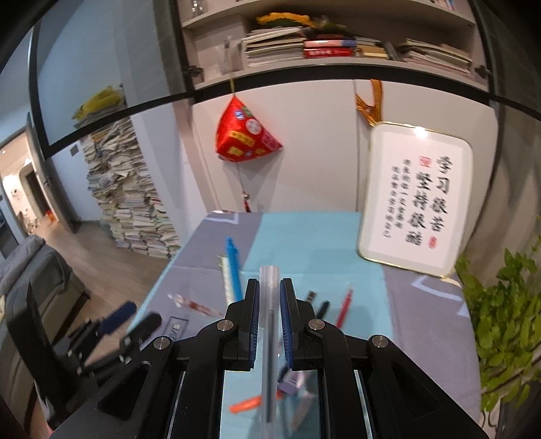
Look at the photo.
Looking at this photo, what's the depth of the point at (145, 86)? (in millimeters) About 481 mm.
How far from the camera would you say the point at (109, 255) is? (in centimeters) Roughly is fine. Somewhere near 140 cm.
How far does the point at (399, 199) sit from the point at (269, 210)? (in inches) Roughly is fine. About 21 in.
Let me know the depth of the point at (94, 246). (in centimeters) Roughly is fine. It's 158 cm away.
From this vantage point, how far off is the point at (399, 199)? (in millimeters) The camera is 289 mm from the point at (399, 199).
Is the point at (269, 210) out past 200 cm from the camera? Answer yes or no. No
